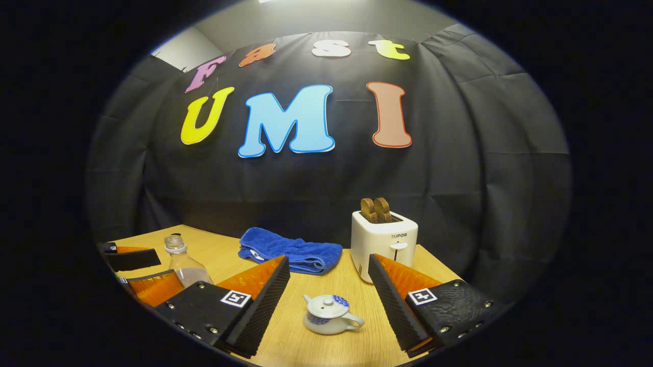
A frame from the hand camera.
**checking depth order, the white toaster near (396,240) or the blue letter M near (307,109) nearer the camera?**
white toaster

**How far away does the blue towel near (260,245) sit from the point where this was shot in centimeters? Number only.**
45.1

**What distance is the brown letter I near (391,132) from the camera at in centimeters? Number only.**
51.5

